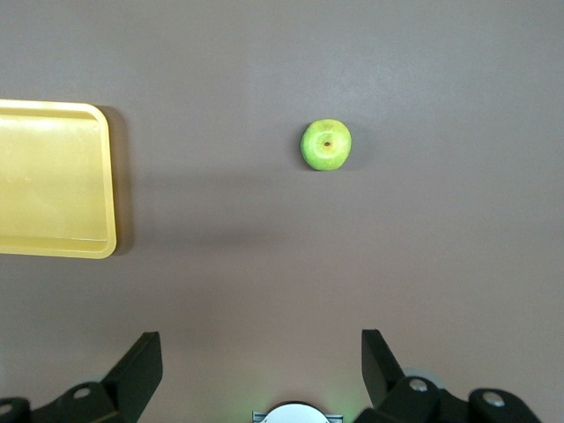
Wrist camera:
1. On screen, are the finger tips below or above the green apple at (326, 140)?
Below.
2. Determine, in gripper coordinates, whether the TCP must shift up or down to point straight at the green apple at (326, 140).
Up.
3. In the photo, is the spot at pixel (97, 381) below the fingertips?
Yes.
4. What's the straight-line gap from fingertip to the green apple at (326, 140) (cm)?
Approximately 38.0 cm.
